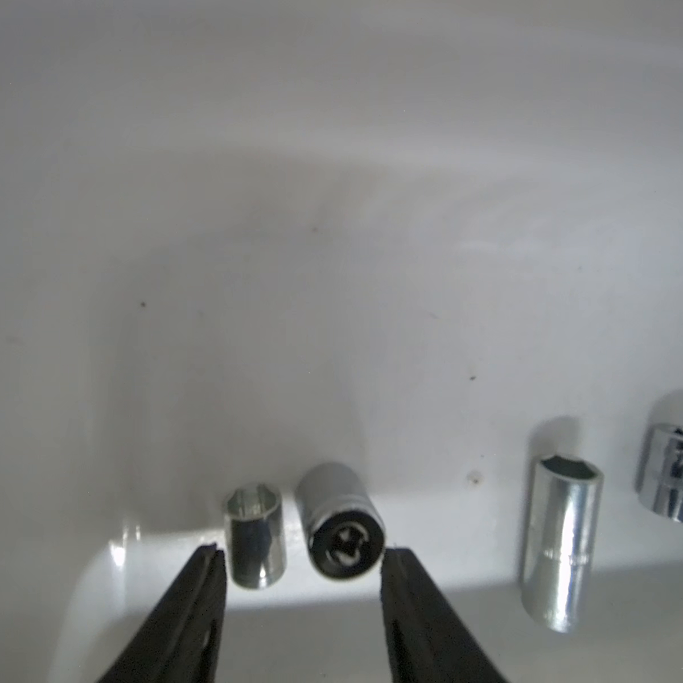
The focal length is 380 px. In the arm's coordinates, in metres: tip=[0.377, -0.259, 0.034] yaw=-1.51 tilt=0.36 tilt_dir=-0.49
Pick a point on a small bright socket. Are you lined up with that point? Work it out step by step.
Small bright socket: at (257, 535)
Going straight down, the gripper lands at: (297, 548)
Gap right in the picture ≈ -0.011 m
Gap up in the picture ≈ 0.008 m
Picture right, in the arm's axes = (cos(yaw), sin(yaw)) = (cos(-1.51), sin(-1.51)) = (0.061, -0.998)
Picture up, in the arm's axes = (-sin(yaw), cos(yaw)) = (0.998, 0.061)
Move = gap right * picture right + gap up * picture up = -0.011 * (0.061, -0.998) + 0.008 * (0.998, 0.061) = (0.007, 0.011) m
Target = tip + move = (0.377, -0.259) + (0.007, 0.011) = (0.384, -0.248) m
Distance to move = sqrt(0.007^2 + 0.011^2) = 0.013 m
Lined up (within 0.02 m)? 0.013 < 0.02, so yes
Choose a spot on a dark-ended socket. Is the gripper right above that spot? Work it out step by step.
Dark-ended socket: at (344, 535)
Going straight down, the gripper lands at: (297, 548)
Gap right in the picture ≈ 0.010 m
Gap up in the picture ≈ 0.008 m
Picture right, in the arm's axes = (cos(yaw), sin(yaw)) = (cos(-1.51), sin(-1.51)) = (0.061, -0.998)
Picture up, in the arm's axes = (-sin(yaw), cos(yaw)) = (0.998, 0.061)
Move = gap right * picture right + gap up * picture up = 0.010 * (0.061, -0.998) + 0.008 * (0.998, 0.061) = (0.009, -0.009) m
Target = tip + move = (0.377, -0.259) + (0.009, -0.009) = (0.386, -0.268) m
Distance to move = sqrt(0.009^2 + (-0.009)^2) = 0.013 m
Lined up (within 0.02 m)? 0.013 < 0.02, so yes
